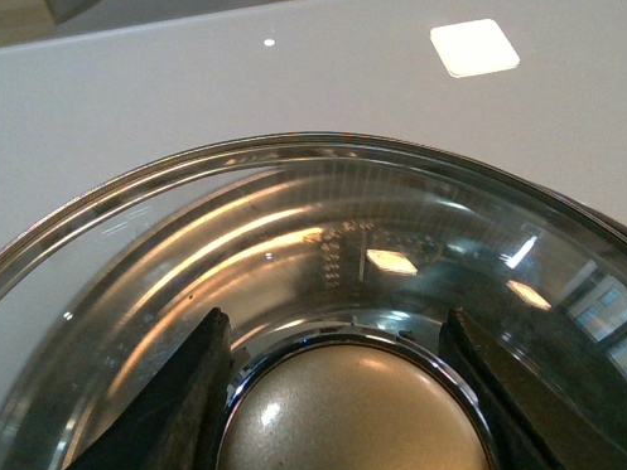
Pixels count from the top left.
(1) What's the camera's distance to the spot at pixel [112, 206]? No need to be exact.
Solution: About 17 cm.
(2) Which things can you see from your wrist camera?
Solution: I can see a clear round lid, a tan knob with a shiny metal ring, two dark gripper fingers and a pale glossy surface.
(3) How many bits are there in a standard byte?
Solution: Eight bits
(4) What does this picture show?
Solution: It shows a close-up of a clear, round lid with a tan knob between your two dark gripper fingers, over a pale, shiny surface.
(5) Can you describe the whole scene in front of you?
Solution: A transparent lid with a shiny rim fills much of the view, and its rounded tan knob sits at the bottom between my dark gripper fingers. Lights and warm curved streaks are reflected in the lid. Behind it is a smooth, pale grey surface with a bright white patch near the top right.
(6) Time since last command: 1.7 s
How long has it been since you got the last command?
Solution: It has been 1.7 seconds since the last command.
